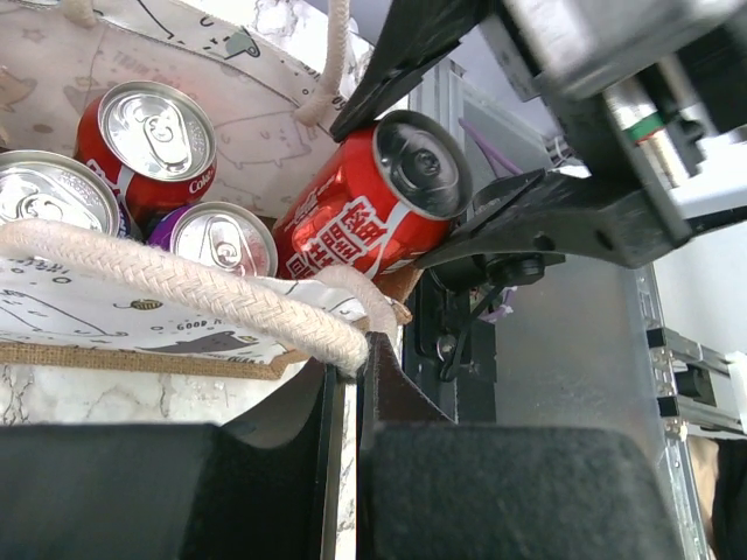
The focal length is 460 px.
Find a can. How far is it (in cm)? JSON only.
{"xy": [382, 203], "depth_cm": 19.0}
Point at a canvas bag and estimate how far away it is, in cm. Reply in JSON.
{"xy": [68, 312], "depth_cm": 18.8}
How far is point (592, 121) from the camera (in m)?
0.128
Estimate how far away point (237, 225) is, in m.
0.233
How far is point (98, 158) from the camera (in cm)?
20.8
